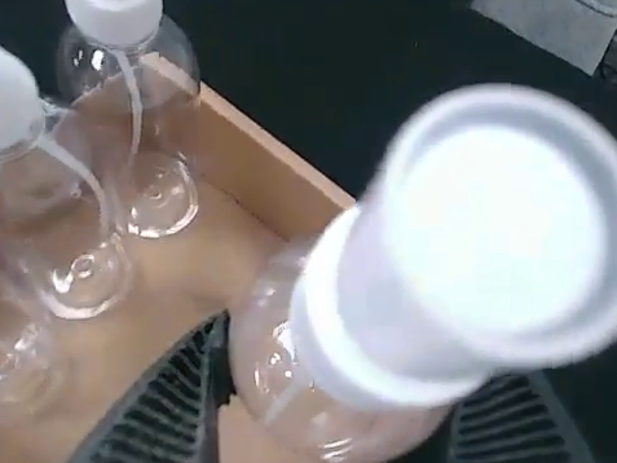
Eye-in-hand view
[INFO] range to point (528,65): 0.312m
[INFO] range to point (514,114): 0.061m
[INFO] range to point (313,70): 0.288m
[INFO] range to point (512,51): 0.315m
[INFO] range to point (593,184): 0.059m
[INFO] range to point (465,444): 0.092m
